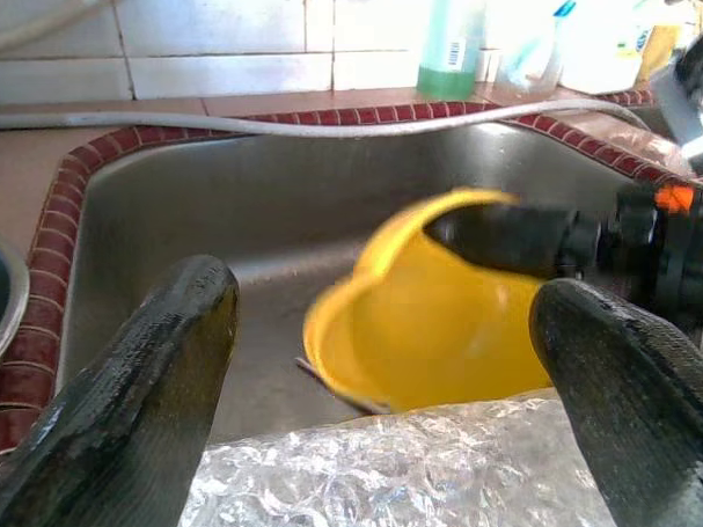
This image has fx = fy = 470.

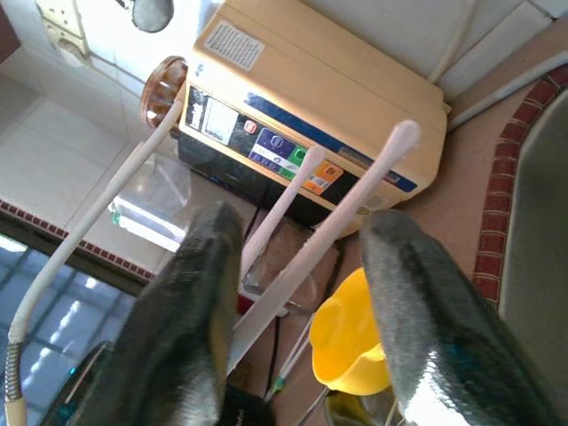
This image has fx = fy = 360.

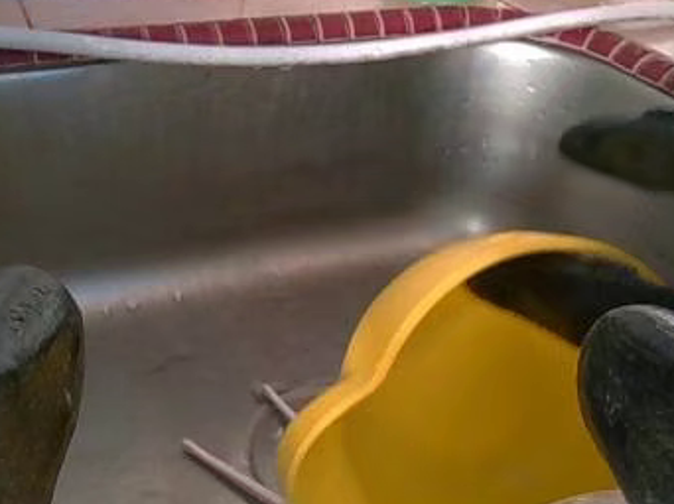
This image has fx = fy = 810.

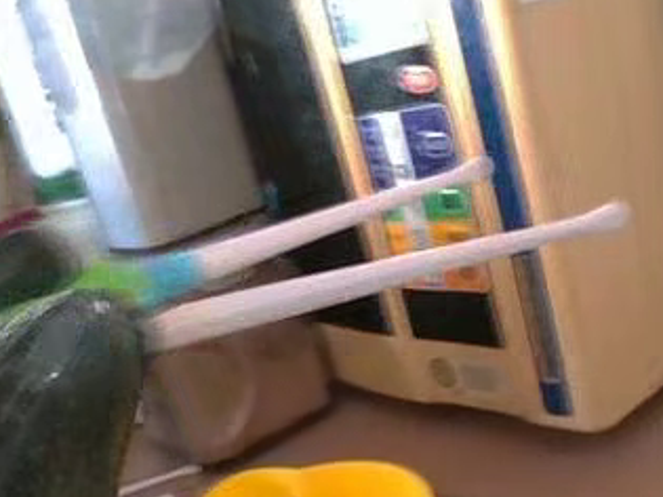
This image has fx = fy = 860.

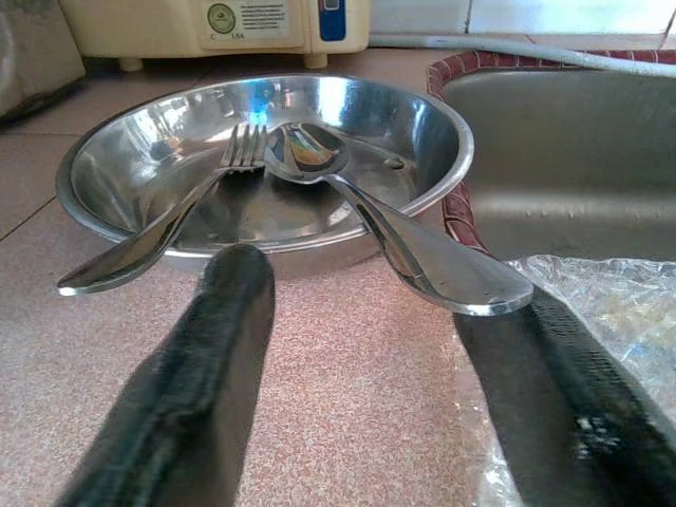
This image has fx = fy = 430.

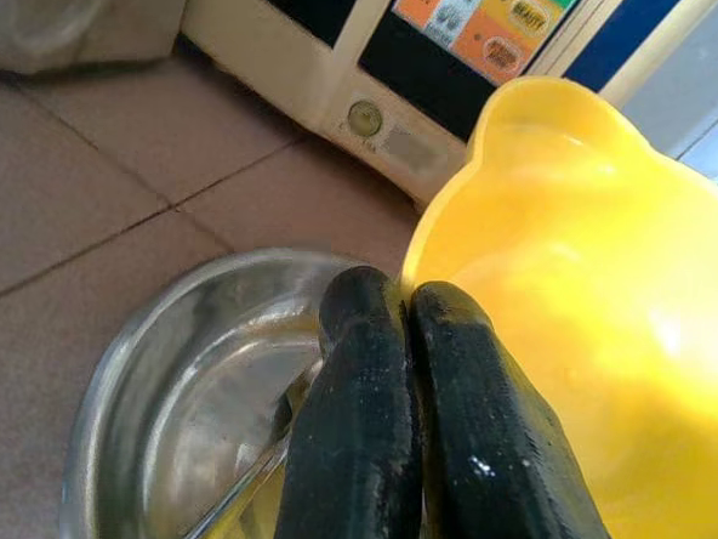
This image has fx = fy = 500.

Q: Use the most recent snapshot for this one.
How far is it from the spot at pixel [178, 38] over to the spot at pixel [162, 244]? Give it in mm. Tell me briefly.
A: Estimated: 160 mm.
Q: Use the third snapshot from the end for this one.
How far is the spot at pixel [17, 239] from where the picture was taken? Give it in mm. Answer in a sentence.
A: I'd say 181 mm.
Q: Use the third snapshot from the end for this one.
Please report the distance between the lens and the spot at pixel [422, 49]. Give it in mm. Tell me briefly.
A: Depth: 419 mm.
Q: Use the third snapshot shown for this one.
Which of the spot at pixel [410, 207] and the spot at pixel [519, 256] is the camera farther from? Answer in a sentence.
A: The spot at pixel [410, 207] sits farther back.
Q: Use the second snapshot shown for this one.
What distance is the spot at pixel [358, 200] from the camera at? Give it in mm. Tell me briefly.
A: 140 mm from the camera.
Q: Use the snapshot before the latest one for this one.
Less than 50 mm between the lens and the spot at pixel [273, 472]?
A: No.
